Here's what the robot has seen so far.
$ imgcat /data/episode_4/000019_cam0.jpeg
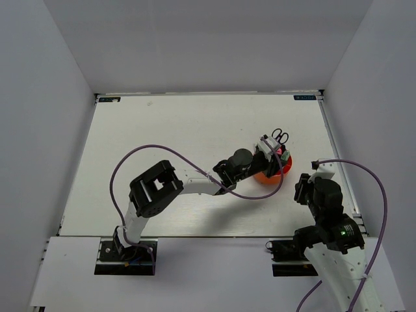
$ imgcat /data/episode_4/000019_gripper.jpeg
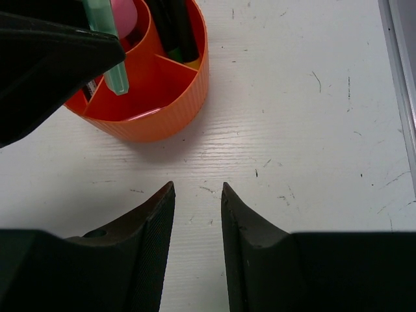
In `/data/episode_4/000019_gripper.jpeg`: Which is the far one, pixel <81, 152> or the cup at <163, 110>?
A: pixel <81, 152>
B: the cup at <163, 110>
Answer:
A: pixel <81, 152>
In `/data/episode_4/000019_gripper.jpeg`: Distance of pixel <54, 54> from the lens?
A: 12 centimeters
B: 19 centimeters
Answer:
A: 12 centimeters
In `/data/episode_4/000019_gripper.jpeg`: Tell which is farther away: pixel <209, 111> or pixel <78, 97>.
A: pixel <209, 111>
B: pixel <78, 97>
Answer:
A: pixel <209, 111>
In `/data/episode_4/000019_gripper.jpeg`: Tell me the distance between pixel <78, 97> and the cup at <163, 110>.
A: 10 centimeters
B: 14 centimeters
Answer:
A: 10 centimeters
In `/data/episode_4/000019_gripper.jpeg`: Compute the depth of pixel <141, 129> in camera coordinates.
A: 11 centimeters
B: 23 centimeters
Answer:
B: 23 centimeters
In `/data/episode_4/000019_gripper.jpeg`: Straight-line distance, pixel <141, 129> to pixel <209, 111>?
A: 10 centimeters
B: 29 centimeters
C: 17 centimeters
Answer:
A: 10 centimeters
